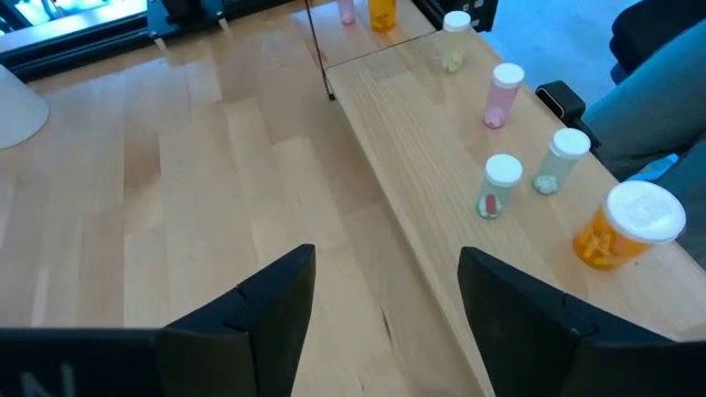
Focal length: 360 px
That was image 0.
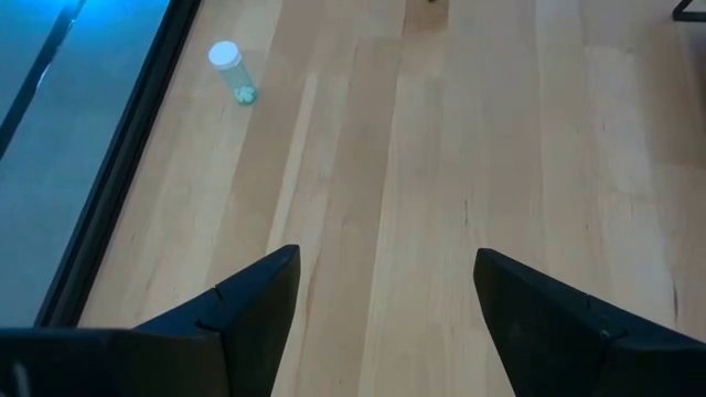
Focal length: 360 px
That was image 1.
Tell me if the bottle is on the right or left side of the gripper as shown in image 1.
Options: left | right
left
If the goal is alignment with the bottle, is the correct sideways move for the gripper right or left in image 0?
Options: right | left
right
